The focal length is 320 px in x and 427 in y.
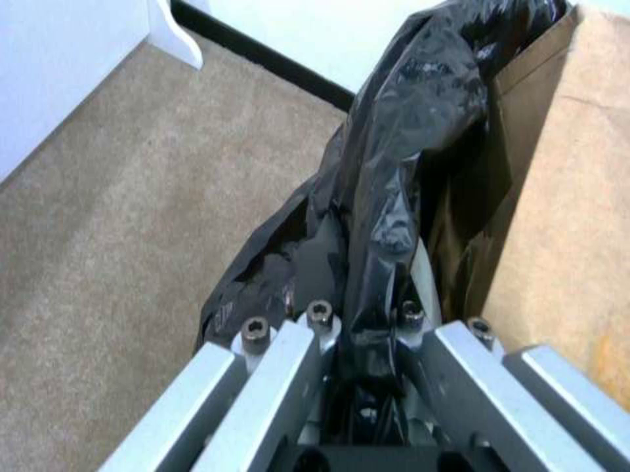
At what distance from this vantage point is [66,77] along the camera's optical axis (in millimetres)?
590

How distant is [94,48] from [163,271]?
0.377 metres

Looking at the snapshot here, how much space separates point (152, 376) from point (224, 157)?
383 mm

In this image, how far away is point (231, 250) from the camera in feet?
2.061

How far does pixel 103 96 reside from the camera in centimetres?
69.4

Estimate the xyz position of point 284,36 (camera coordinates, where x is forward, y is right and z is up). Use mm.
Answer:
(864, -85, 401)

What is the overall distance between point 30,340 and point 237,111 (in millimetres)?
539

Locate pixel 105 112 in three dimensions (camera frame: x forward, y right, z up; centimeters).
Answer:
(67.7, -44.6, 19.5)

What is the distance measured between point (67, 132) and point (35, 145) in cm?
6.9

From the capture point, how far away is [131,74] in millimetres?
748

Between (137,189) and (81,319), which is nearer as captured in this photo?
(81,319)

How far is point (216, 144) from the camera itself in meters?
0.738

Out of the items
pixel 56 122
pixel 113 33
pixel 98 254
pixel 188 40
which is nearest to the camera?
pixel 98 254

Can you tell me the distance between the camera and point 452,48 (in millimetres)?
111

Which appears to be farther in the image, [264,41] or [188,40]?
[264,41]

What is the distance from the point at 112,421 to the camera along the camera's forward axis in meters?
0.449

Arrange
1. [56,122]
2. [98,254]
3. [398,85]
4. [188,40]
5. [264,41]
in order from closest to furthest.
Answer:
[398,85] → [98,254] → [56,122] → [188,40] → [264,41]

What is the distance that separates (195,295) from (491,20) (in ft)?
1.785

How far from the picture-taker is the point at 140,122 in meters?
0.695

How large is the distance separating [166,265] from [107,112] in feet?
1.023

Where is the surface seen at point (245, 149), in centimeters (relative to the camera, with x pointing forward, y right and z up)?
(76.0, -16.8, 15.2)

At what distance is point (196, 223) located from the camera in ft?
2.069

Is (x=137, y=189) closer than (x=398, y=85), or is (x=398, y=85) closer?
(x=398, y=85)
